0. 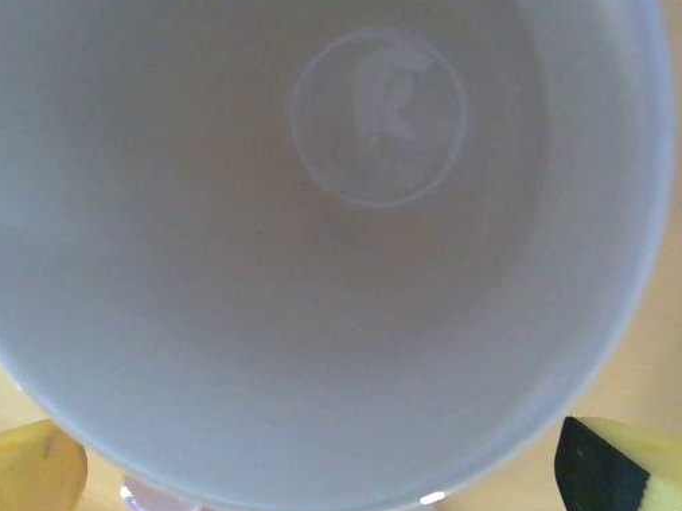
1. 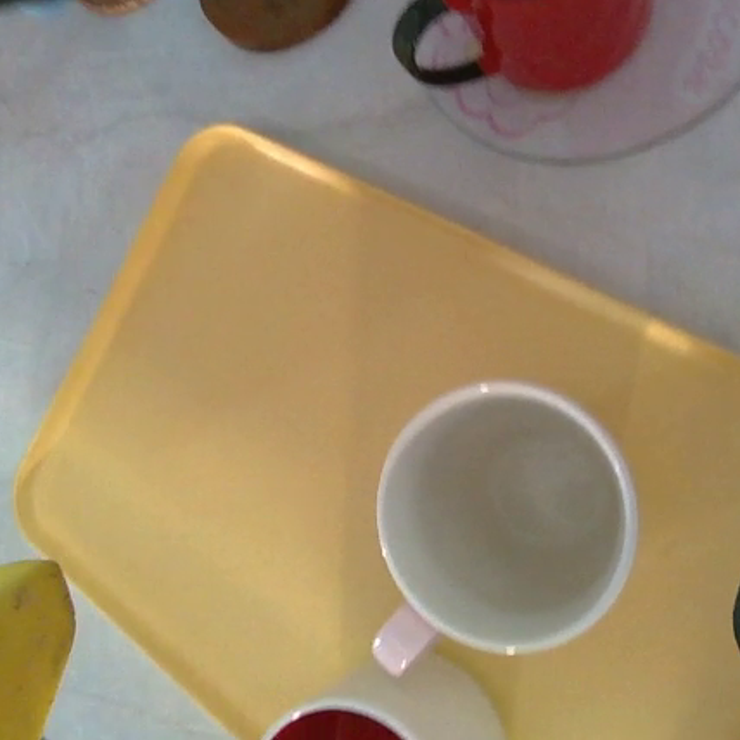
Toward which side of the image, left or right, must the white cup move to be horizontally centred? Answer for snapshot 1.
left
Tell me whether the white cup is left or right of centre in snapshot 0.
left
